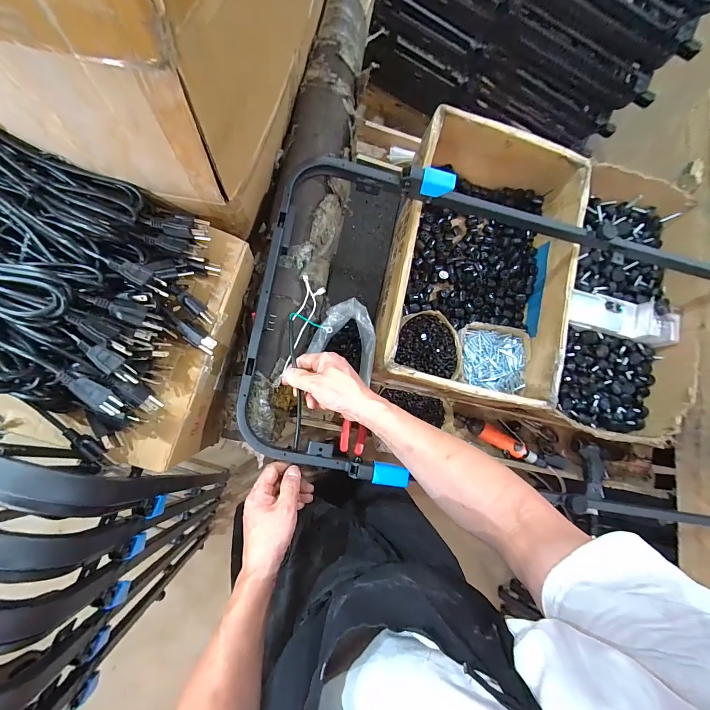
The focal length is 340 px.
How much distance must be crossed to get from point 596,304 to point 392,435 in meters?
0.69

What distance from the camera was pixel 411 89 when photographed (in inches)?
57.59

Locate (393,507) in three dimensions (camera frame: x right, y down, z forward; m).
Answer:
(0.084, 0.339, 0.729)

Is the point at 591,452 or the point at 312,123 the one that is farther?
the point at 591,452

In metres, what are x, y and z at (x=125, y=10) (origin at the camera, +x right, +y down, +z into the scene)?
(-0.162, -0.242, 0.246)

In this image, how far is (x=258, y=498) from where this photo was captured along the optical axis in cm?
46.7

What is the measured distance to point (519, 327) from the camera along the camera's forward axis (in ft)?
2.54

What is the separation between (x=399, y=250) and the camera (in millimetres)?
653

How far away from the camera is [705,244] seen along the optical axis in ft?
2.60

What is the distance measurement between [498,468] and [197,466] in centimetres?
127.9

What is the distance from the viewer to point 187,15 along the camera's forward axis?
0.27 m

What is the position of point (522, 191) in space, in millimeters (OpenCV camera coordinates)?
(408, -395, 839)

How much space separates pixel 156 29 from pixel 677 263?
108.2 cm

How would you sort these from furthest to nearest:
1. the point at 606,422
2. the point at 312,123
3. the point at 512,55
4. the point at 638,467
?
1. the point at 512,55
2. the point at 638,467
3. the point at 606,422
4. the point at 312,123

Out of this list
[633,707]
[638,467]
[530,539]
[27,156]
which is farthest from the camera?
[638,467]

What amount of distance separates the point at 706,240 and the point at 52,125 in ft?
3.96

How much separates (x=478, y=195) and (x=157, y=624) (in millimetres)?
1867

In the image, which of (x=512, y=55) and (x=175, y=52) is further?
(x=512, y=55)

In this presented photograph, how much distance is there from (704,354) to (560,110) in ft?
3.79

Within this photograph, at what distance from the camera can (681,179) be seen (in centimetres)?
86.9

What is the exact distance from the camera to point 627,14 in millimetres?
1045

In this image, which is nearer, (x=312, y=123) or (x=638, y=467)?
(x=312, y=123)

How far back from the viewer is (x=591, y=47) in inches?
45.67
